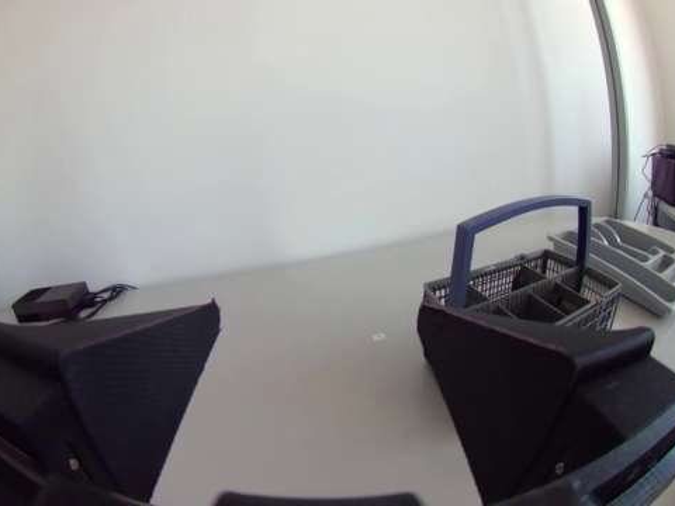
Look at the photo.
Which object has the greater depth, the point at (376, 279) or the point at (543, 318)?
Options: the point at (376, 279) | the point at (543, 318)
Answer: the point at (376, 279)
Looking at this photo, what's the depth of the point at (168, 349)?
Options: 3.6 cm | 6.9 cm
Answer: 6.9 cm
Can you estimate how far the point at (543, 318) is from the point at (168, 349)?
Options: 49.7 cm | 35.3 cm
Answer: 35.3 cm
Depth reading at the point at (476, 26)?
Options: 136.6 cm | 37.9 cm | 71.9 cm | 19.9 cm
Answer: 71.9 cm
